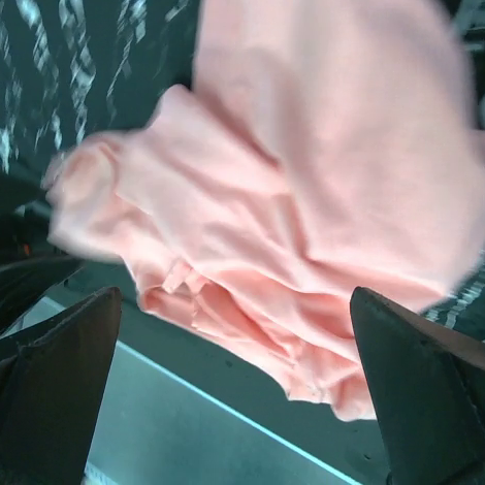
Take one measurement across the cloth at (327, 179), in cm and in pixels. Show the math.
Physical span ≈ 22.6 cm
Edge pixels: (194, 90), (467, 274)
Span in pixels = √((467 − 194)² + (274 − 90)²) = 329 px
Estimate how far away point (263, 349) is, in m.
0.356
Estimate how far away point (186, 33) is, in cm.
29.4
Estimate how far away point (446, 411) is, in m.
0.081
